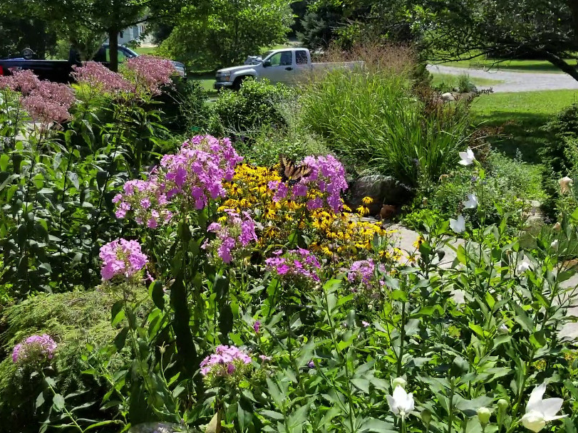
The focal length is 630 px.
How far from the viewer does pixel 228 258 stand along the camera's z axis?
79.9 inches

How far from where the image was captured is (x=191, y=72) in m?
31.6

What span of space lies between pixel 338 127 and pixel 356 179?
116 centimetres

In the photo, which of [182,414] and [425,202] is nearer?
[182,414]

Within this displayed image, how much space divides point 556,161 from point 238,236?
534 centimetres

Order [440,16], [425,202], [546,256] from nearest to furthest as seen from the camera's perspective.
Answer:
1. [546,256]
2. [425,202]
3. [440,16]

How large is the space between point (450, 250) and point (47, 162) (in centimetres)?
298

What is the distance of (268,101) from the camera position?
29.3ft

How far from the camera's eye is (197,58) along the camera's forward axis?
93.5 feet

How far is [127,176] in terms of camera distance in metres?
3.71

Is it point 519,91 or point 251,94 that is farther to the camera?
point 519,91

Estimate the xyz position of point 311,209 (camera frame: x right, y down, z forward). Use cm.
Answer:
(10, -3, 286)

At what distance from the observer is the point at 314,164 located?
2.65 meters

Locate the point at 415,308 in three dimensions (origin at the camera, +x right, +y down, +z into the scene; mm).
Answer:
(454, 331, 2265)

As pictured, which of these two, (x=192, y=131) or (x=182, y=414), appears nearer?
(x=182, y=414)

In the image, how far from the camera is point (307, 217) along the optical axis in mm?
3109

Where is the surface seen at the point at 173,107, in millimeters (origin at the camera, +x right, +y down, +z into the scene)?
(-1927, -1813, 10389)

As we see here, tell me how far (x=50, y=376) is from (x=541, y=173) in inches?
240

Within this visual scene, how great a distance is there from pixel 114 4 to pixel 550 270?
11.3m

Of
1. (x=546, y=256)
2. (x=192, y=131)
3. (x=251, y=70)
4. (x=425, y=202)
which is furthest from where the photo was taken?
(x=251, y=70)

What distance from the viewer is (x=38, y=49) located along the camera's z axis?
35.3 metres

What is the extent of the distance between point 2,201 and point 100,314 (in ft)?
4.76

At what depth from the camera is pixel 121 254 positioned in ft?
5.65
